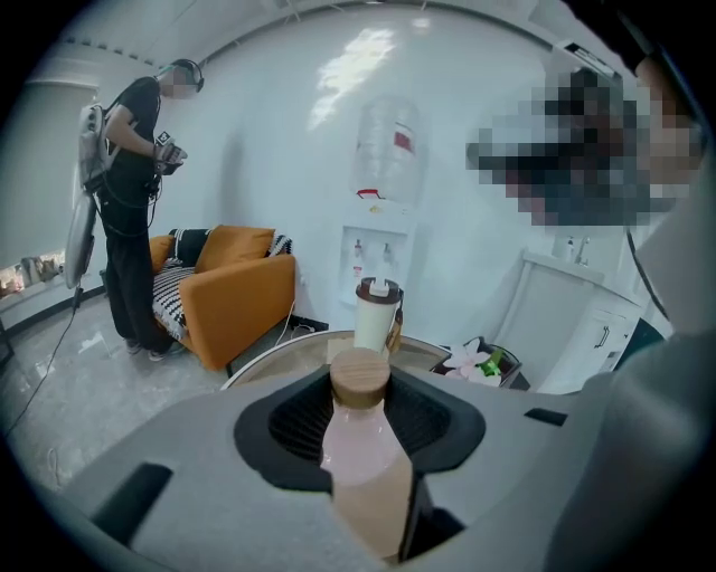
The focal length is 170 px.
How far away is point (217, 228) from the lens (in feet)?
3.015

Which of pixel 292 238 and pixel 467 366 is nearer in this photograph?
pixel 467 366

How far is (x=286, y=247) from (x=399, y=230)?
2.443 ft

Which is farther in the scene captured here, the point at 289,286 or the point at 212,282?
the point at 289,286

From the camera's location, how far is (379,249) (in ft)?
2.057

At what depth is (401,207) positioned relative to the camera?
56.1 cm

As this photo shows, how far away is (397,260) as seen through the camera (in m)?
0.632

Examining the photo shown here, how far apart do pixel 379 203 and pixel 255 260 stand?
2.061 feet

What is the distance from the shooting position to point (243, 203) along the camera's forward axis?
99.5 centimetres

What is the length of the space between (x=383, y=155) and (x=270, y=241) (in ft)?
2.494

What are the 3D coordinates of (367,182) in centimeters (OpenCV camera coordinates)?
(3.7, -40.7, 61.4)

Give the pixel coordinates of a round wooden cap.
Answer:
[360,379]

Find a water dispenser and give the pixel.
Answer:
(380, 223)

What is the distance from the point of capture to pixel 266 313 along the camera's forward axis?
2.770ft

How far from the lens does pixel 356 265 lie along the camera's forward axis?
2.196 ft

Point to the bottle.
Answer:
(360, 458)

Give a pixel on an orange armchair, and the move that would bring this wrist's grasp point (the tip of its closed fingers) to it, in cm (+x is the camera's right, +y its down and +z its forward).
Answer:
(228, 292), offset (-52.5, -2.1, 46.8)

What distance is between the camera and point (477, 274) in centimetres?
85.6

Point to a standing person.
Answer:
[134,200]

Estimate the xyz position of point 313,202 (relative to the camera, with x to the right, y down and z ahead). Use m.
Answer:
(-0.260, -0.477, 0.913)

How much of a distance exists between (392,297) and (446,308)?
2.677 feet
